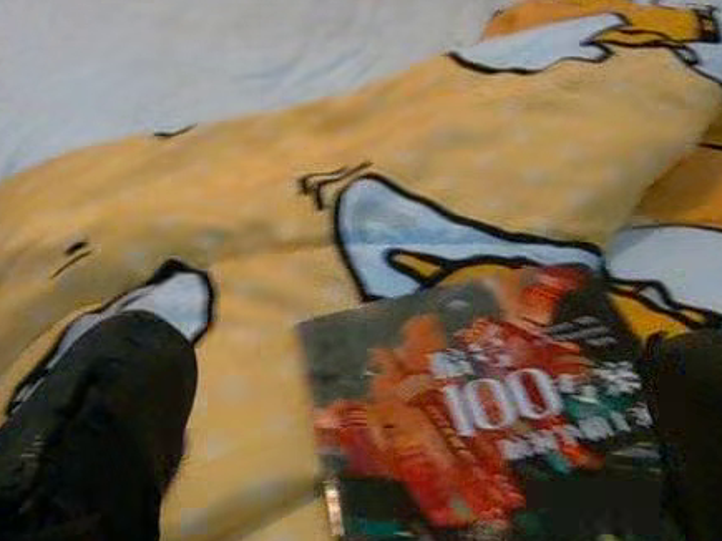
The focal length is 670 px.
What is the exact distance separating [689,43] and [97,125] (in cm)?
47.5

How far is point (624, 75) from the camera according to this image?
0.410 meters

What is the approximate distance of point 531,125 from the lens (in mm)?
384

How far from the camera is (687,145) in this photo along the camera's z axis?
38.7 cm

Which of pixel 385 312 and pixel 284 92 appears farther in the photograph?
pixel 284 92

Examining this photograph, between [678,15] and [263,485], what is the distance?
1.373 feet

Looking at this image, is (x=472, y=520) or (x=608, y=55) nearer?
(x=472, y=520)

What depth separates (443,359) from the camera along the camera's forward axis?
0.292m

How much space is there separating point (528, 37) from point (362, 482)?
0.342m

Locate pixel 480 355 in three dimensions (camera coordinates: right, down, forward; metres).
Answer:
(0.052, 0.037, 0.291)

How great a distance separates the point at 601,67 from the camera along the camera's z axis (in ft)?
1.370

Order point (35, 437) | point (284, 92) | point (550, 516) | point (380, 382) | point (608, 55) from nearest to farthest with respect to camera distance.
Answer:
point (35, 437)
point (550, 516)
point (380, 382)
point (608, 55)
point (284, 92)

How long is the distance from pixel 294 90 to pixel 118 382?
582 millimetres

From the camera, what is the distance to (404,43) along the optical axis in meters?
0.705

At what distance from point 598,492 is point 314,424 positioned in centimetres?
11.2

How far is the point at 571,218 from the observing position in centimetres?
34.9

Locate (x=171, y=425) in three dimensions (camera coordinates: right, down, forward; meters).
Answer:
(-0.026, 0.021, 0.092)

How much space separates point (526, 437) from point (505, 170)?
161 millimetres

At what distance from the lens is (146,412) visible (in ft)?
0.276

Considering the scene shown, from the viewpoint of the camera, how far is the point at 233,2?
85.8 centimetres

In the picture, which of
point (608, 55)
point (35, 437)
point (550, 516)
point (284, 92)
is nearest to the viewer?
point (35, 437)

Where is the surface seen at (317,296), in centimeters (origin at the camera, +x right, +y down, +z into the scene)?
(-2.1, 1.3, 33.1)
